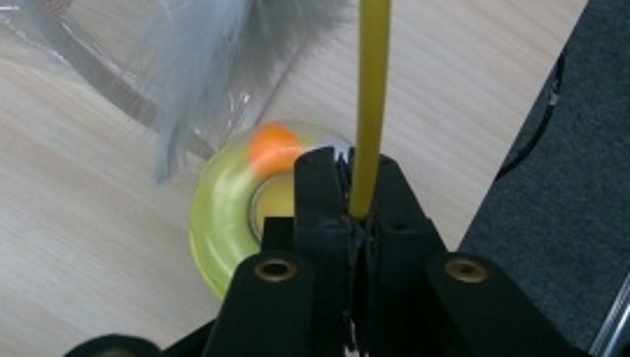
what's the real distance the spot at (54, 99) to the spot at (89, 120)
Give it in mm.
25

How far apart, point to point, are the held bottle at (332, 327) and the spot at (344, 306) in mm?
no held bottle visible

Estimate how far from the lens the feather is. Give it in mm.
311

